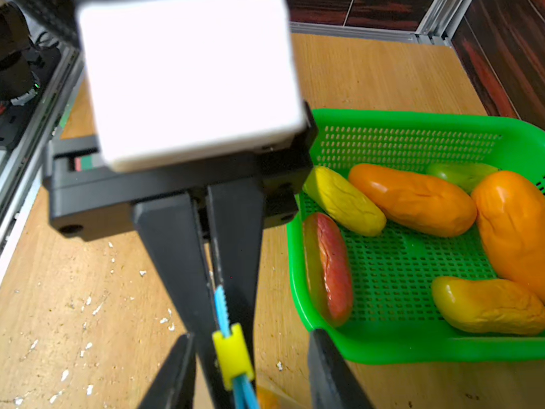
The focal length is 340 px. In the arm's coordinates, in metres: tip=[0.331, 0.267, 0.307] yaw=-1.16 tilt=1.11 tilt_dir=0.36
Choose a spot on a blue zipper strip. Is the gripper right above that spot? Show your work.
Blue zipper strip: at (221, 303)
Where the gripper would land: (244, 351)
Gap right in the picture ≈ -0.007 m
Gap up in the picture ≈ 0.012 m
Picture right, in the arm's axes = (cos(yaw), sin(yaw)) = (cos(-1.16), sin(-1.16)) = (0.399, -0.917)
Picture up, in the arm's axes = (-sin(yaw), cos(yaw)) = (0.917, 0.399)
Move = gap right × picture right + gap up × picture up = -0.007 × (0.399, -0.917) + 0.012 × (0.917, 0.399) = (0.008, 0.011) m
New position = tip + move = (0.331, 0.267) + (0.008, 0.011) = (0.339, 0.278) m
Distance to move = √(0.008² + 0.011²) = 0.014 m
Lined up (within 0.02 m)? 0.014 < 0.02, so yes
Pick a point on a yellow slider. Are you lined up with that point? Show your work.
Yellow slider: at (232, 356)
Where the gripper would land: (244, 351)
Gap right in the picture ≈ -0.003 m
Gap up in the picture ≈ -0.002 m
Picture right, in the arm's axes = (cos(yaw), sin(yaw)) = (cos(-1.16), sin(-1.16)) = (0.399, -0.917)
Picture up, in the arm's axes = (-sin(yaw), cos(yaw)) = (0.917, 0.399)
Move = gap right × picture right + gap up × picture up = -0.003 × (0.399, -0.917) + (-0.002) × (0.917, 0.399) = (-0.003, 0.002) m
New position = tip + move = (0.331, 0.267) + (-0.003, 0.002) = (0.328, 0.269) m
Distance to move = √((-0.003)² + 0.002²) = 0.004 m
Lined up (within 0.02 m)? 0.004 < 0.02, so yes
